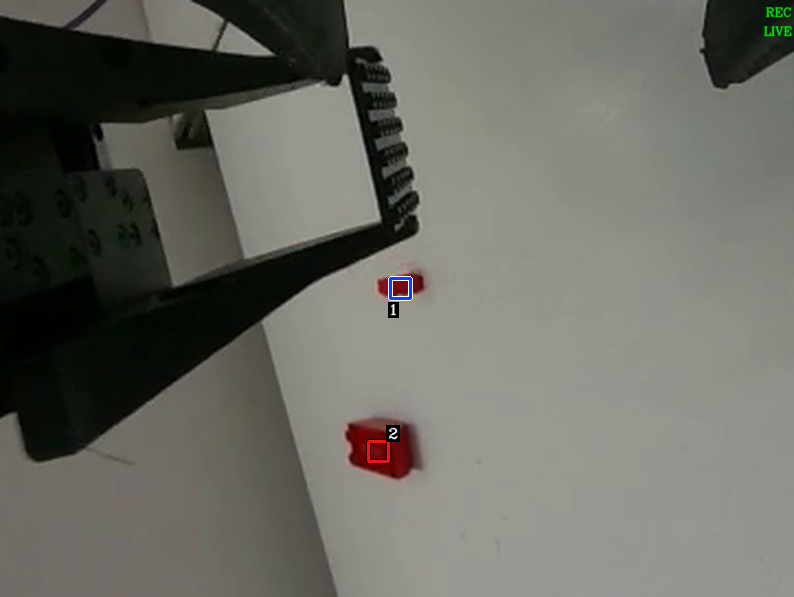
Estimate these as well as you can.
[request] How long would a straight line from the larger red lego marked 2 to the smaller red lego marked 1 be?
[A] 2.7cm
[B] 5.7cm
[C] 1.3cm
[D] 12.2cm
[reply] D
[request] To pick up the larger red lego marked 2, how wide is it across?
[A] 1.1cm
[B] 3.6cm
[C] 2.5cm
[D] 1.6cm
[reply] B
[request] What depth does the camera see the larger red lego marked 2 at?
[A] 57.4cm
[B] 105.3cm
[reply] A
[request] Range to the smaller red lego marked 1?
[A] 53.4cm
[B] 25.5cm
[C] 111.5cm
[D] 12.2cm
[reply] A
